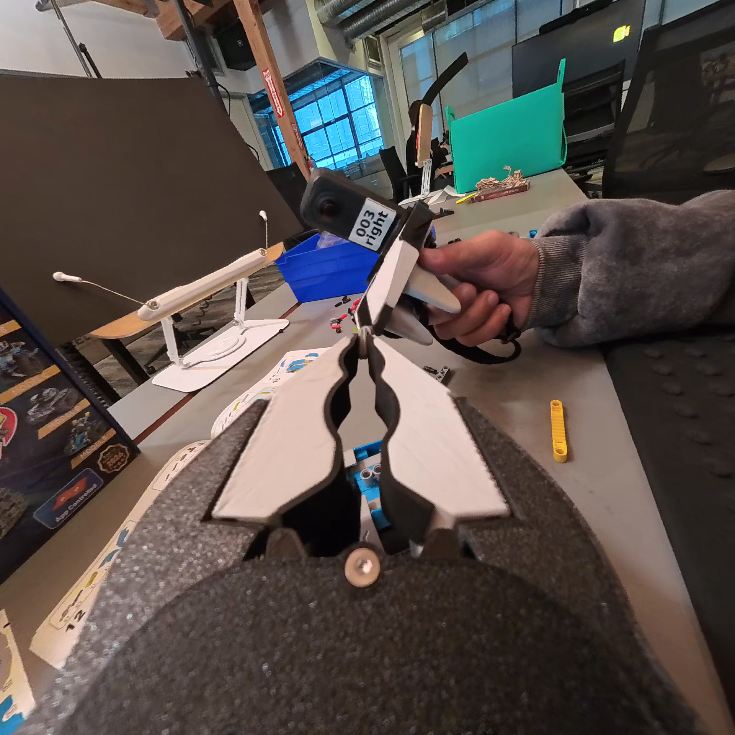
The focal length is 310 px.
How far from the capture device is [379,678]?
0.133ft

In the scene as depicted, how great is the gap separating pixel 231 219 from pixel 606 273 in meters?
0.509

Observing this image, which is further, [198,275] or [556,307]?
[198,275]

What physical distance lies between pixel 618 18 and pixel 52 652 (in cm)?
690.5

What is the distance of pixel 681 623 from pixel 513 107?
1.481m

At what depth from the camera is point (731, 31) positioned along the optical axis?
0.842 metres

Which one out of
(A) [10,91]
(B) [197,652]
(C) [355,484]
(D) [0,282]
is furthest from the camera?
(A) [10,91]

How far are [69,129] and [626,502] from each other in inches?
26.41

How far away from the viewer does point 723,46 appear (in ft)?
2.817

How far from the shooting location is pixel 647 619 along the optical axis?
139 mm

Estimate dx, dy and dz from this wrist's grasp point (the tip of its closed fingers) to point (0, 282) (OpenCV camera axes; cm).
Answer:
(-37.5, -7.2, 16.2)

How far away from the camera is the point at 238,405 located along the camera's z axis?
365 millimetres

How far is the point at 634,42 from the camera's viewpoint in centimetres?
398.4

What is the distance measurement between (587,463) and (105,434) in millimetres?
447

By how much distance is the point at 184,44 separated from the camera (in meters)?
4.020

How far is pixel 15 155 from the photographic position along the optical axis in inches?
13.55

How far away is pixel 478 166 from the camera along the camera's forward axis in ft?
4.071

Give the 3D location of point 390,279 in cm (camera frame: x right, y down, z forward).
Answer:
(1.3, -4.9, 17.0)

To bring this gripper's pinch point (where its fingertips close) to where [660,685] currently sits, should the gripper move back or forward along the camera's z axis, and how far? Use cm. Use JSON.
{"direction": "back", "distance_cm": 11.0}

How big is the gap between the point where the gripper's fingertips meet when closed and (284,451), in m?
0.086

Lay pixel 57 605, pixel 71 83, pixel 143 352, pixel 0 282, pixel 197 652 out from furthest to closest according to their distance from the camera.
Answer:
pixel 143 352 > pixel 71 83 > pixel 0 282 > pixel 57 605 > pixel 197 652

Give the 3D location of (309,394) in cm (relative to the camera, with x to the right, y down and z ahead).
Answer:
(-1.8, 0.8, 9.6)

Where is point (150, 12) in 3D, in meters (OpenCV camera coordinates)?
(-2.527, -4.141, 3.593)

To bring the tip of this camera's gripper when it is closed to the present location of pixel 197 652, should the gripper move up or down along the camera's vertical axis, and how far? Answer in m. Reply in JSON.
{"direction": "down", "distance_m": 0.054}

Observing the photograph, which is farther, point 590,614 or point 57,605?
point 57,605

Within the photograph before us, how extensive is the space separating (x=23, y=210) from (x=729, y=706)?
24.79 inches

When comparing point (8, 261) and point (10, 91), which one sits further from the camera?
point (10, 91)
